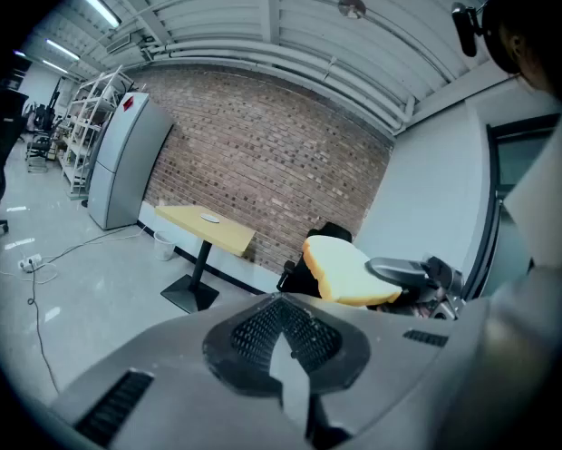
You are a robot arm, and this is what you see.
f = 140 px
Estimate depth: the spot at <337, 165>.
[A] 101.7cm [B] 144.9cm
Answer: B
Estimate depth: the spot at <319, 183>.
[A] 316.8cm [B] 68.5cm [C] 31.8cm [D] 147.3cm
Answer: D
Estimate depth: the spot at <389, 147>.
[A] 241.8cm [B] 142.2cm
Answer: B
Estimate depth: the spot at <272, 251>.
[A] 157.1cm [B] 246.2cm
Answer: A
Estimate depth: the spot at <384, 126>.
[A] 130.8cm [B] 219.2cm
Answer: A
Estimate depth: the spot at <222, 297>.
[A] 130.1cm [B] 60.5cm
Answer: A
